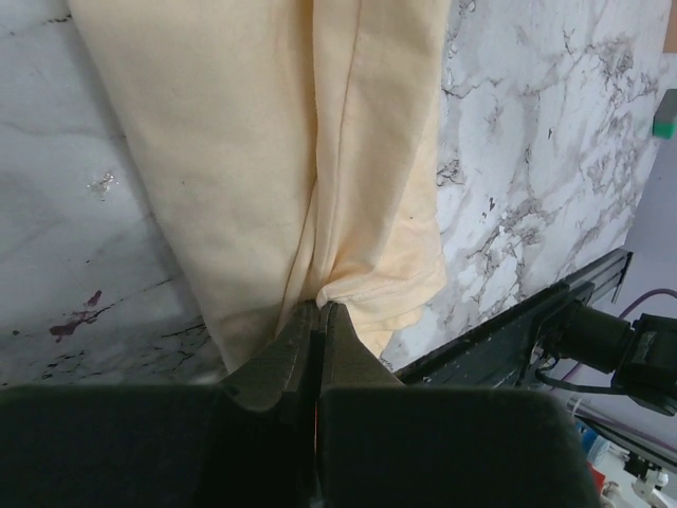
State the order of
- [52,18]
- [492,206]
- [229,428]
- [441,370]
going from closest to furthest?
[229,428]
[52,18]
[492,206]
[441,370]

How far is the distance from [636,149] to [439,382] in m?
0.415

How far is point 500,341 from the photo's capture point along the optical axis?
36.0 centimetres

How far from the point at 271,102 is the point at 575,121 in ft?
0.935

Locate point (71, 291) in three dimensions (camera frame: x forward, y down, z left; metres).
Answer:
(0.099, 0.008, 0.065)

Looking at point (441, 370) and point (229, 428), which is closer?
point (229, 428)

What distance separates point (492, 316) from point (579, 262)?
0.727 ft

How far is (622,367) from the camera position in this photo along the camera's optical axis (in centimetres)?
41.2

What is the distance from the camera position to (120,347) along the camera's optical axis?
0.113 m

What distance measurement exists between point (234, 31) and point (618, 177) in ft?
1.682

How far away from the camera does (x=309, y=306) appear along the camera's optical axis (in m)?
0.134

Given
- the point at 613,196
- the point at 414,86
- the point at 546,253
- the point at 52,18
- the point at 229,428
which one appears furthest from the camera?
the point at 613,196

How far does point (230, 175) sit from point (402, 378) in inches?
7.05

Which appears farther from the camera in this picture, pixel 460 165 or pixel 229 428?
pixel 460 165

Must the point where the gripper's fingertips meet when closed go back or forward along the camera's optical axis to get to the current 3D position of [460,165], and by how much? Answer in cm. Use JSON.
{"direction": "forward", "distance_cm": 6.2}

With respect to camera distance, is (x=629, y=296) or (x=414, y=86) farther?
(x=629, y=296)

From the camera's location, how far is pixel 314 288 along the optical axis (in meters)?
0.145

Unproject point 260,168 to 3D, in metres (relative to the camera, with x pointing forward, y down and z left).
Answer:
(0.120, -0.026, 0.024)

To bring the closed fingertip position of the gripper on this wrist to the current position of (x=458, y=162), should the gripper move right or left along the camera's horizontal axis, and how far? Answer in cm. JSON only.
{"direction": "right", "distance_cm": 6.5}

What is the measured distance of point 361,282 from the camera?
6.09 inches

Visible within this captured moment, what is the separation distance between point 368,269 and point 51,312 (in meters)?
0.095

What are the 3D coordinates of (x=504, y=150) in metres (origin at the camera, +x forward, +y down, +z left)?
(0.240, -0.063, -0.094)

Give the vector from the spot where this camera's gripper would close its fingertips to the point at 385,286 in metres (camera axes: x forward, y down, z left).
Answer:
(0.018, -0.008, -0.024)

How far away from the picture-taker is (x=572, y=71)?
0.901 ft

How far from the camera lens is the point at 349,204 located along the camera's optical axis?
14.3 centimetres

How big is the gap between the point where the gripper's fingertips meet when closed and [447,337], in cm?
14.8

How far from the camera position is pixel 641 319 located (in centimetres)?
42.8
